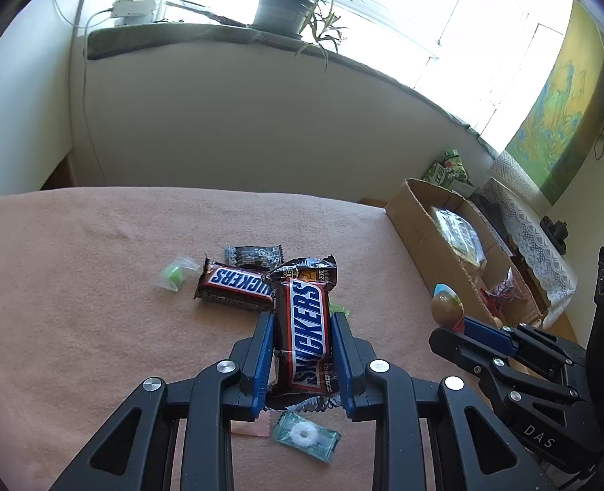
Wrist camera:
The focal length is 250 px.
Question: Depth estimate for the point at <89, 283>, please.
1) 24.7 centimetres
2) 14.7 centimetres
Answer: 2)

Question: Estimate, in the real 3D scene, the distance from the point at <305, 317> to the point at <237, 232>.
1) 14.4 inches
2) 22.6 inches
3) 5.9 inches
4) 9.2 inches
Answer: 3)

